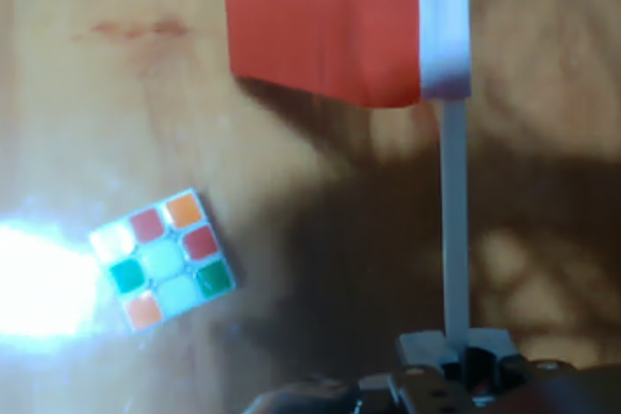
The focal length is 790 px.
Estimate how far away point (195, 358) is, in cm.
43.7
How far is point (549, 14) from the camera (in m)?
0.508
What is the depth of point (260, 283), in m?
0.449
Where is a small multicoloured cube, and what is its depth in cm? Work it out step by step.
Position in the image: (157, 249)
Opposite edges: (113, 282), (215, 238)
Size in the image = sqrt((215 - 113)**2 + (282 - 238)**2) = 111 px
Real size ~ 5.2 cm
Depth = focal length * real size / size in the image = 790 * 5.2 / 111 = 37.0 cm
